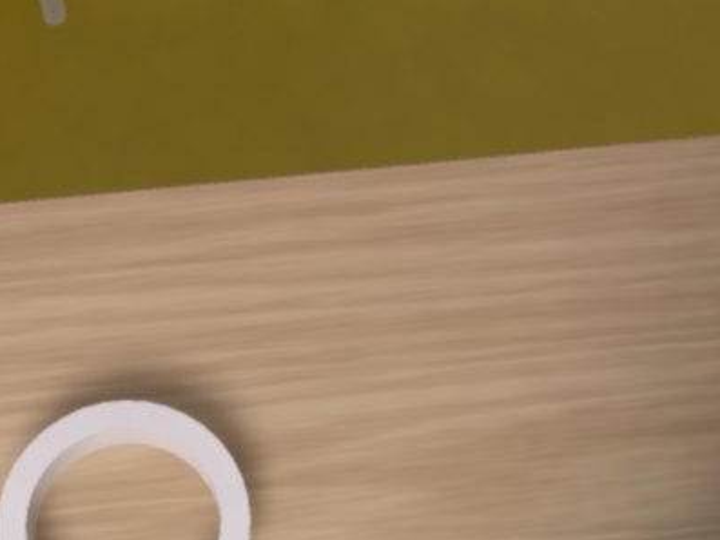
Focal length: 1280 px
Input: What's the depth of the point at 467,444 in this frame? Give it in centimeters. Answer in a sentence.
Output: In camera coordinates, the point at 467,444 has a depth of 54.3cm.
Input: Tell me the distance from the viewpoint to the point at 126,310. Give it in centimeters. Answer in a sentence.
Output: The z-distance from the camera to the point at 126,310 is 55.2cm.
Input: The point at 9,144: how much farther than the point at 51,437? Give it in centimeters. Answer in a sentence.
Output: From the camera, the point at 9,144 is more distant than the point at 51,437 by 106.4cm.
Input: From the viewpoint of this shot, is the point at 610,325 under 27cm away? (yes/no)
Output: no
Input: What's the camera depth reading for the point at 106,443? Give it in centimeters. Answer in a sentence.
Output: The camera is separated from the point at 106,443 by 52.3cm.
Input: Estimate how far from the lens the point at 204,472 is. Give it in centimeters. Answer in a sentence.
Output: From the viewpoint of this photo, the point at 204,472 is 51.3cm away.
